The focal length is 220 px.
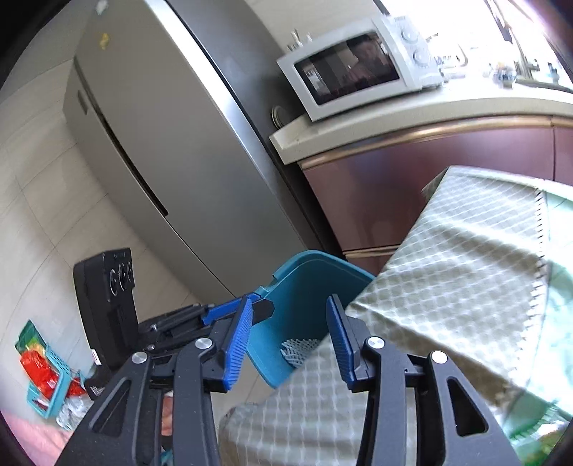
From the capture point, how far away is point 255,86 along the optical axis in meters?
0.512

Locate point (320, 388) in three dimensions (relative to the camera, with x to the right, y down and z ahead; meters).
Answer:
(0.026, 0.111, 0.148)

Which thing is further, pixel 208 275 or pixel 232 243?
pixel 208 275

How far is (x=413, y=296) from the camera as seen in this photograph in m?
0.166

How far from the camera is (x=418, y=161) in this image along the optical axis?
0.405 m

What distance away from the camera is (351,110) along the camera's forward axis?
54.4cm

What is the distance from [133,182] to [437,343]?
1.003m

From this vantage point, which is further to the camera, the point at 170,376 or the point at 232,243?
the point at 232,243

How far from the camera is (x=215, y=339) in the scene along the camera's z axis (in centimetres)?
8.1

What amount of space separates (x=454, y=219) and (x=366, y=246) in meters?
0.465

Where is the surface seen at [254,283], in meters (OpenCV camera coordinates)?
(-0.137, 0.140, 0.869)

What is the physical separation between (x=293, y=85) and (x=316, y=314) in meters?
0.659

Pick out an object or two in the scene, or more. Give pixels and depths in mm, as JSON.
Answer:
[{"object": "teal bin", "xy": [304, 287], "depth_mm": 397}]

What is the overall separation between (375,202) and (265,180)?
28.5cm

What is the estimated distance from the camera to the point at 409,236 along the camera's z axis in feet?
0.710

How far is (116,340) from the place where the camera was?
101mm

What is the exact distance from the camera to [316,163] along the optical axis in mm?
516

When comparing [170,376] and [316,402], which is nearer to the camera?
[170,376]
